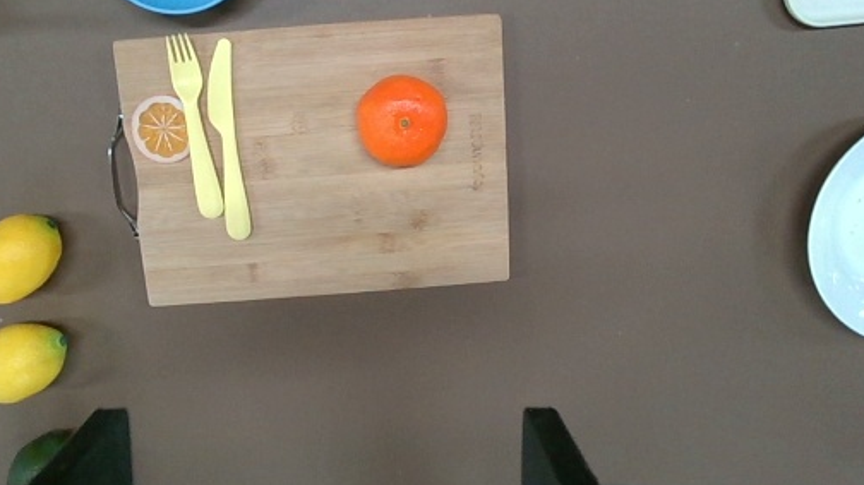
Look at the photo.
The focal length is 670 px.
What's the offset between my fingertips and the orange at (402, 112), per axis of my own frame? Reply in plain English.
Looks like 1.3 inches right, 3.0 inches up and 14.4 inches forward.
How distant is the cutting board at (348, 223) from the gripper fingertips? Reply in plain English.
It measures 16.8 inches.
